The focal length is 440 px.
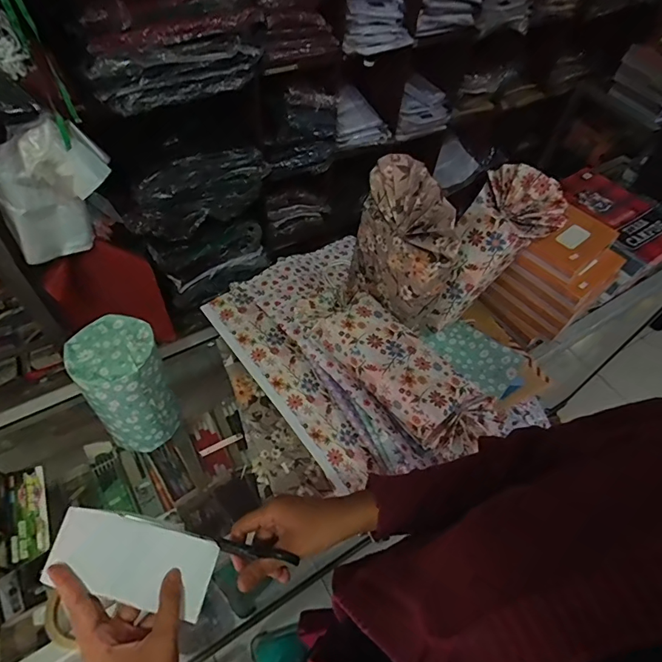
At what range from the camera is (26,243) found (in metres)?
1.02

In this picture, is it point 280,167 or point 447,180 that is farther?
point 447,180

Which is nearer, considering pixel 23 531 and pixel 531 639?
pixel 531 639

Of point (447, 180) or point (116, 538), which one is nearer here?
point (116, 538)

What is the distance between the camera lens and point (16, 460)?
1495mm

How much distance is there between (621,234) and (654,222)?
0.10 metres

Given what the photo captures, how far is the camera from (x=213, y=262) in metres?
1.44

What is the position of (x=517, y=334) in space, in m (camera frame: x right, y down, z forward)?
(0.369, 0.006, 0.870)

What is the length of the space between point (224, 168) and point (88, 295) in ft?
1.69

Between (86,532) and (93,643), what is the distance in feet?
0.28

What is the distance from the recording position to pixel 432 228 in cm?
63.6

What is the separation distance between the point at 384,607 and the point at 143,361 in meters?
0.41

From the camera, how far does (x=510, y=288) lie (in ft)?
2.72

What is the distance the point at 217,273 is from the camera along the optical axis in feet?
4.81

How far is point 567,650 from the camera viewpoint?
182 millimetres

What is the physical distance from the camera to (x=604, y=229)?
2.588ft

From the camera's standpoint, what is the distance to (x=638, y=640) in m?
0.17

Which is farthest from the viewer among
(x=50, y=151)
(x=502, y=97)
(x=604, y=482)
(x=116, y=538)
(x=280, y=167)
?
(x=502, y=97)

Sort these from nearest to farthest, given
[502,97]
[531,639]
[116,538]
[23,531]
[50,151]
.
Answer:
[531,639] < [116,538] < [23,531] < [50,151] < [502,97]

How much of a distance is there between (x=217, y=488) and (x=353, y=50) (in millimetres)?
1101

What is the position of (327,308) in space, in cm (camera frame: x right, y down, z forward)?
(-0.6, -4.1, 78.6)

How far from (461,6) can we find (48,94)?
1.03 metres

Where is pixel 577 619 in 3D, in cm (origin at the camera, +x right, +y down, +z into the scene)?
(10.3, 12.1, 18.6)
